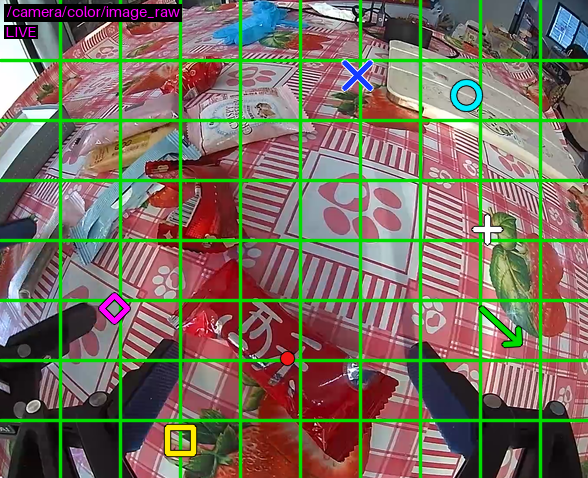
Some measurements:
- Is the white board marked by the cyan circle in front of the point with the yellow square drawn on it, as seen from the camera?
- no
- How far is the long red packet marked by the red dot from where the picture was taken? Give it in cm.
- 8.8 centimeters
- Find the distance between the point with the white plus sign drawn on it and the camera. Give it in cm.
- 13.5 centimeters
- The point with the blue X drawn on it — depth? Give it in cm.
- 21.8 centimeters
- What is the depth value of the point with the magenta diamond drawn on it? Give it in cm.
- 11.3 centimeters
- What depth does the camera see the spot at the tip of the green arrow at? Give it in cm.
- 10.1 centimeters
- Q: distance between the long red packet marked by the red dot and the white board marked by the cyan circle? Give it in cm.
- 28.3 centimeters
